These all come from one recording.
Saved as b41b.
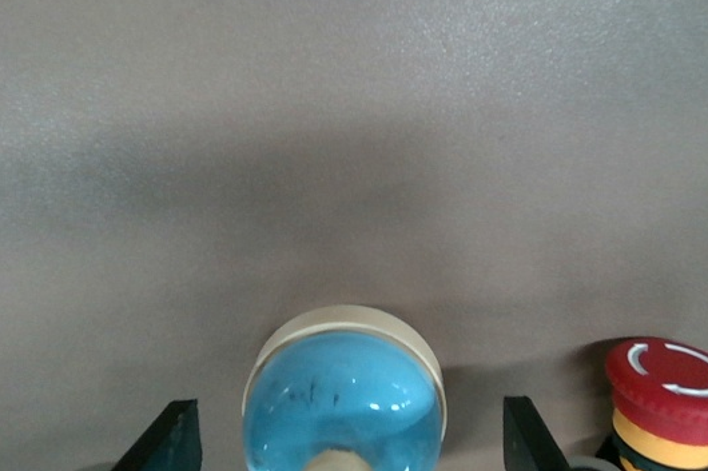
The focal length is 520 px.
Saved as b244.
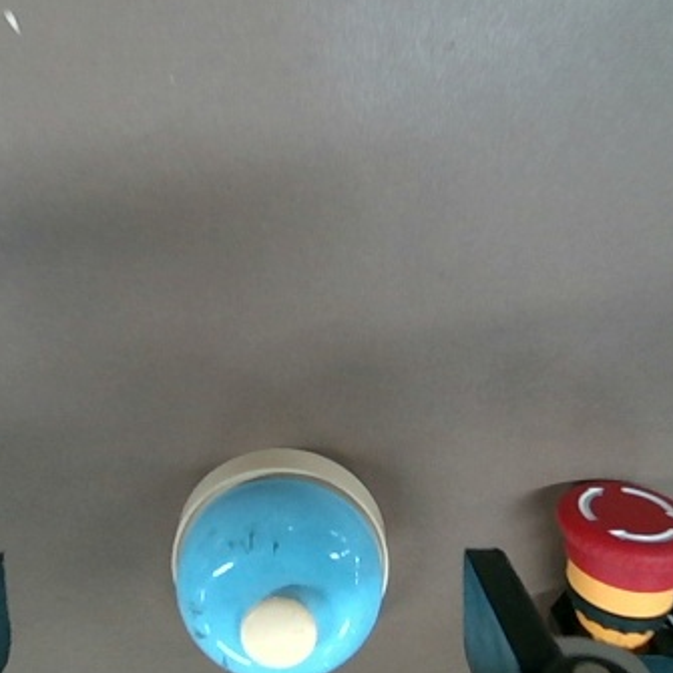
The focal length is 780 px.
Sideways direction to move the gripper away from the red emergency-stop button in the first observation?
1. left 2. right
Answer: 1.
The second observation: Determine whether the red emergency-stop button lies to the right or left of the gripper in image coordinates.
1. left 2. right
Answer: 2.
